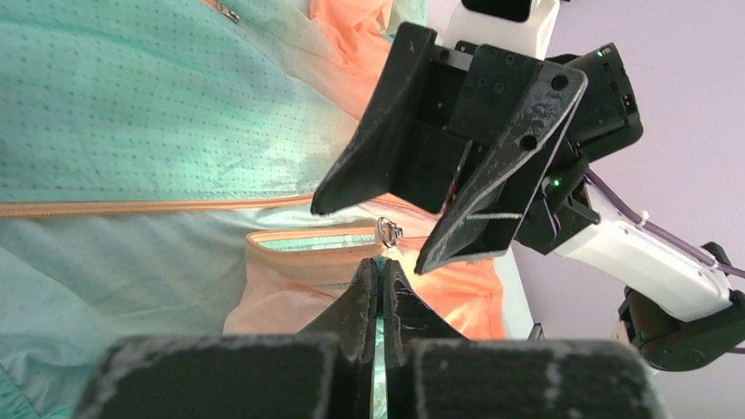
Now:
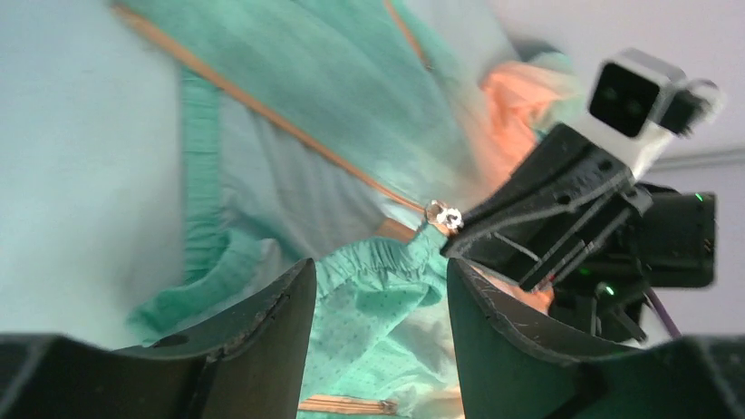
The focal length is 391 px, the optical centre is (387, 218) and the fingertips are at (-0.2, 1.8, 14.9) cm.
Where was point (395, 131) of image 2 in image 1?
[229, 126]
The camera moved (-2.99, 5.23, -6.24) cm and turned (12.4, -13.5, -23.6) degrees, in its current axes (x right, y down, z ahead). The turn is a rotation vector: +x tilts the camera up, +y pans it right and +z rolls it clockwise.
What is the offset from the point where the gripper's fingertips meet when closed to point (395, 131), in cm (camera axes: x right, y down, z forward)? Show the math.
Same point in image 1: (229, 126)
Lens distortion: small
Corrected for the turn = (229, 126) rotated by (-12.4, 13.5, 23.6) degrees = (359, 180)
Shift in y = 180 − 131 = 49 px
Pixels from centre = 180 − 218 = -38 px
Depth = (focal length × move down − pixels from centre × move ahead) / shift = (391 × 5.23 − (-38) × (-6.24)) / 49 = (2044.93 − 237.12) / 49 = 1807.81 / 49 = 36.9 cm
Right of the camera = (x − centre x) × depth / focal length = (395 − 387) × 36.9 / 391 = 0.8 cm
Down from the camera = (y − centre y) × depth / focal length = (131 − 218) × 36.9 / 391 = -8.2 cm
From the fingertips = (right, down, depth) − fingertips = (0.8, -8.2, 36.9) − (-0.2, 1.8, 14.9) = (1.0, -10.0, 22.0) cm
Between the fingers? no
